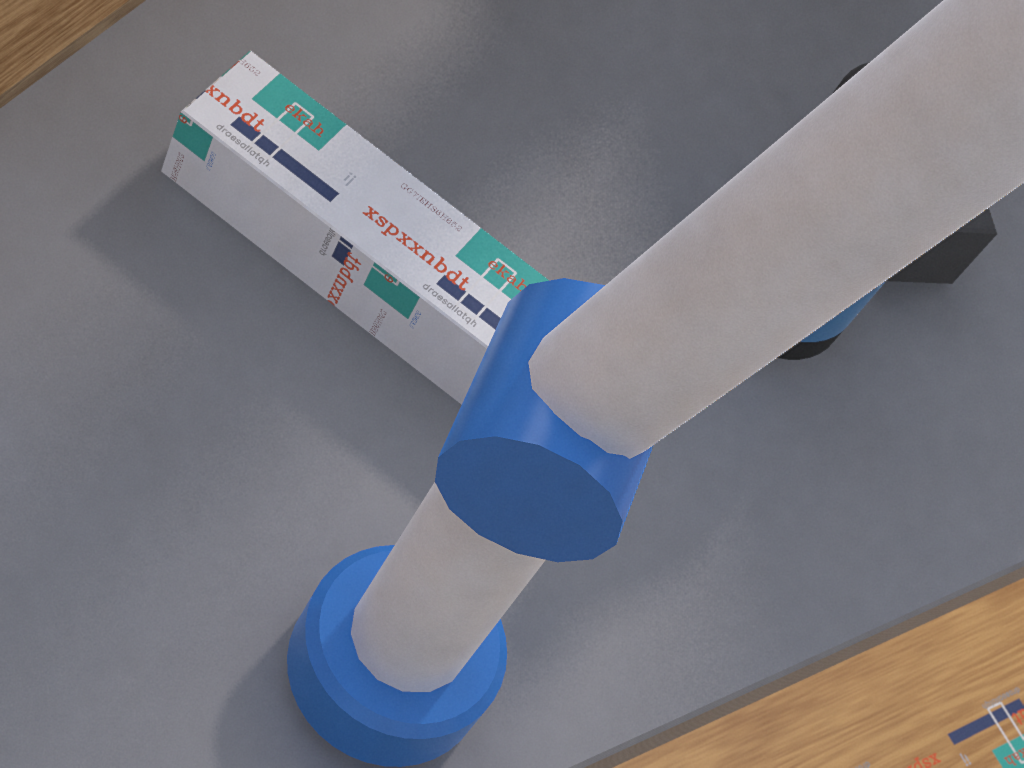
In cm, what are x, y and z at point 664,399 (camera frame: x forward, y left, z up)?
(57.1, -4.0, -0.4)

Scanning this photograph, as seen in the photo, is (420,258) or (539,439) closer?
(539,439)

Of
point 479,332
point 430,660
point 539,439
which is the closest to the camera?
point 539,439

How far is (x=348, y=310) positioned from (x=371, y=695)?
0.588 feet

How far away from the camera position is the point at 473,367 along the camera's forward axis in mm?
833

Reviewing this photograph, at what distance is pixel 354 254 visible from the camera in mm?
828

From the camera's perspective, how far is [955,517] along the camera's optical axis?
90.6cm

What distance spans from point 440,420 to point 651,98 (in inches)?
8.29

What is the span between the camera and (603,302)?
576mm

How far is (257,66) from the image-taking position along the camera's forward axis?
2.800 feet

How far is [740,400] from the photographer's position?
90.1 cm

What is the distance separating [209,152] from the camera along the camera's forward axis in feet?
2.747

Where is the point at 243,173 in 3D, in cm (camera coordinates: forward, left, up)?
(83.4, 10.4, 8.2)

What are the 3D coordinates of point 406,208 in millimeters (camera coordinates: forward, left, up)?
(842, 41, 69)

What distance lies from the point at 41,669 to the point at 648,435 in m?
0.264

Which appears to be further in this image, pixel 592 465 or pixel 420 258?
pixel 420 258

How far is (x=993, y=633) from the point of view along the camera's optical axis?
2058 mm

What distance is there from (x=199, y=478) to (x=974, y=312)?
0.373m

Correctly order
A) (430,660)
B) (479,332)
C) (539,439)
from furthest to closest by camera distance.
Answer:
(479,332) > (430,660) > (539,439)

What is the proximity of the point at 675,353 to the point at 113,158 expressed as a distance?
1.229 feet

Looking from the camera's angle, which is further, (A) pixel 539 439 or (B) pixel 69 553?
(B) pixel 69 553

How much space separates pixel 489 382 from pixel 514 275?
0.770 feet

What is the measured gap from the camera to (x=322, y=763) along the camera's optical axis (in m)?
0.758
